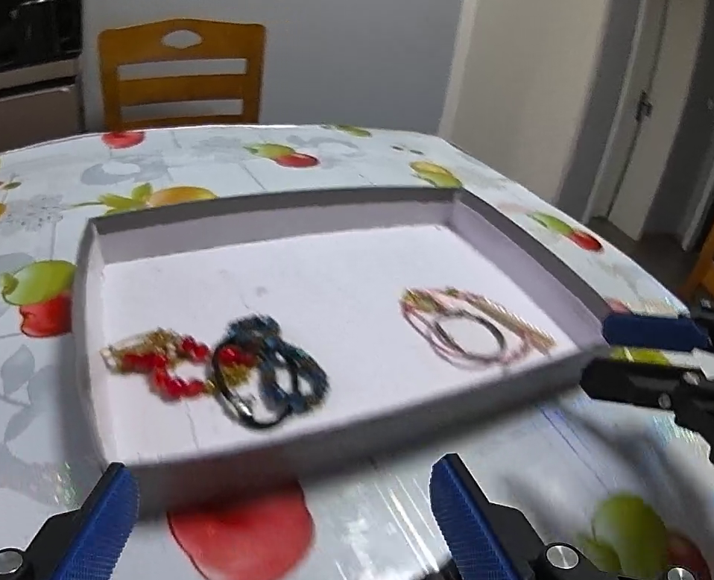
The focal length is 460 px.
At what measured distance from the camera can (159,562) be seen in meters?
0.130

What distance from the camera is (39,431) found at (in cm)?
16.0

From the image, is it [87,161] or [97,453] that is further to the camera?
[87,161]

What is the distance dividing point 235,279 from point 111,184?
20.8cm

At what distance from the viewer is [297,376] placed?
8.52 inches

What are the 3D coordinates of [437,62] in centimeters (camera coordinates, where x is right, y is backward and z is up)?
(32.6, -157.8, 86.3)

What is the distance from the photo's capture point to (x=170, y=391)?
0.615ft

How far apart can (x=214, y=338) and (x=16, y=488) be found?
0.125 metres

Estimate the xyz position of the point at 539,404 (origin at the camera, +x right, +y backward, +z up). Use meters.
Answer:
(0.104, -0.238, -0.060)

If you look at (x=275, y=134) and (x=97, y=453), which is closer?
(x=97, y=453)

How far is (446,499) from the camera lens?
0.104 meters

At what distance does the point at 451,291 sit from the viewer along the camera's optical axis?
1.002 feet

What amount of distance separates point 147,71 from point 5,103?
1.313 feet

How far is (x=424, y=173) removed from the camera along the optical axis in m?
0.527

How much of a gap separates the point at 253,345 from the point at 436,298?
13.0cm

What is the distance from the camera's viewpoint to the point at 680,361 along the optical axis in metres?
0.308

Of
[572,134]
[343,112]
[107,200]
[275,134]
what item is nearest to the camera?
[107,200]

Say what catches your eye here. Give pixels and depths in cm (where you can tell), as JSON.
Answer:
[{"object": "red bead bracelet", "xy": [167, 363]}, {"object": "shallow white tray", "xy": [346, 445], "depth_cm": 16.8}, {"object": "wooden chair", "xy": [182, 72], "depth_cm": 107.2}]
